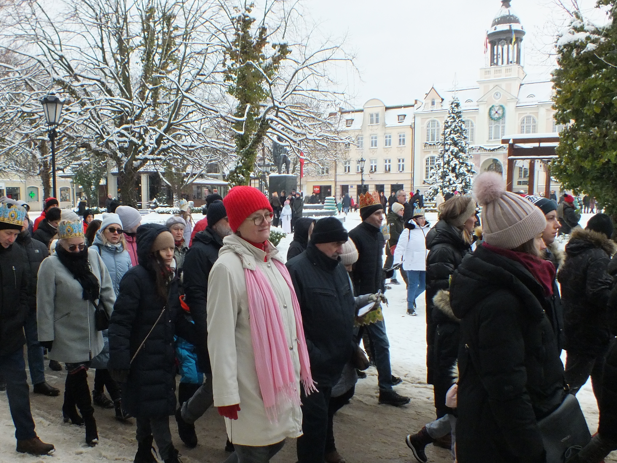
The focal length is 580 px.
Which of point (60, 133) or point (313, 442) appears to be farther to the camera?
point (60, 133)

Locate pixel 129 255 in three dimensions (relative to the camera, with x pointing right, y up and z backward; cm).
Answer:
(-202, -27, -639)

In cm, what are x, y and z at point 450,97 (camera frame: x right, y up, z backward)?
(1752, 1654, -7545)

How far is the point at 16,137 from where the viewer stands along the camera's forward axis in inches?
884

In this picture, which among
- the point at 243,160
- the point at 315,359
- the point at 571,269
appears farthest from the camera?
the point at 243,160

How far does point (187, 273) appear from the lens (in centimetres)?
469

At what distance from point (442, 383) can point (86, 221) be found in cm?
1018

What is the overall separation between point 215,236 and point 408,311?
6.36 meters

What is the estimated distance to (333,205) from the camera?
36910mm

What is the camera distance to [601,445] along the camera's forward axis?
3.82m

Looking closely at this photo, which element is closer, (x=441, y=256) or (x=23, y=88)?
(x=441, y=256)

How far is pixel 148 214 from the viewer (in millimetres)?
16452

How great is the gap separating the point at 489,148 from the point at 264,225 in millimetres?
66331

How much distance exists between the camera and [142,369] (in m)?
4.15

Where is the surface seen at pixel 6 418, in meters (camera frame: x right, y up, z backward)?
(-2.99, -1.85, -5.40)

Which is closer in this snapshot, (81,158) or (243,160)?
(243,160)

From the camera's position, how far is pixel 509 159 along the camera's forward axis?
20.4 metres

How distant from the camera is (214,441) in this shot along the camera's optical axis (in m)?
5.11

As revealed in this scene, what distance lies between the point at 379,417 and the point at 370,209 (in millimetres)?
2122

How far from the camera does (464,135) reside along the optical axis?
48132 millimetres

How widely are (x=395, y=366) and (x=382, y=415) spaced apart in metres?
1.69

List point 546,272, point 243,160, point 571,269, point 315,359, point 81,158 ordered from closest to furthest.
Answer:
point 546,272 → point 315,359 → point 571,269 → point 243,160 → point 81,158

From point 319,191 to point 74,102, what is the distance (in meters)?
35.0
